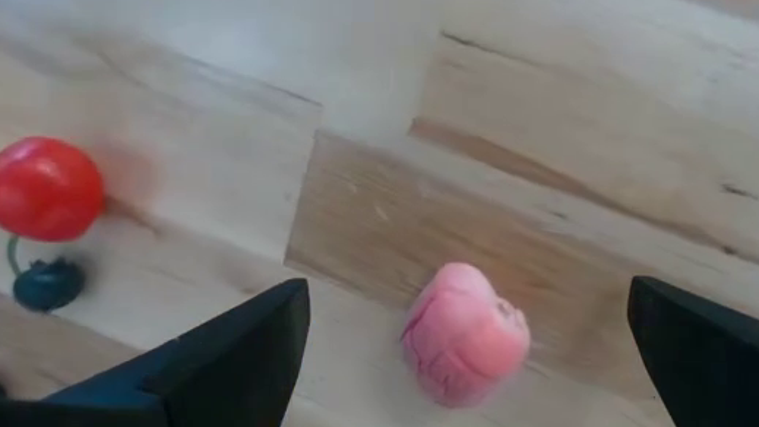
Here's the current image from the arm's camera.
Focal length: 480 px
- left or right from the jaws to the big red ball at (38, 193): left
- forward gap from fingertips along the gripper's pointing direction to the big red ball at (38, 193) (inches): 0.4
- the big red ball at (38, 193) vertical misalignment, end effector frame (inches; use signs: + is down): -0.9
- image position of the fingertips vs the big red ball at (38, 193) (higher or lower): lower
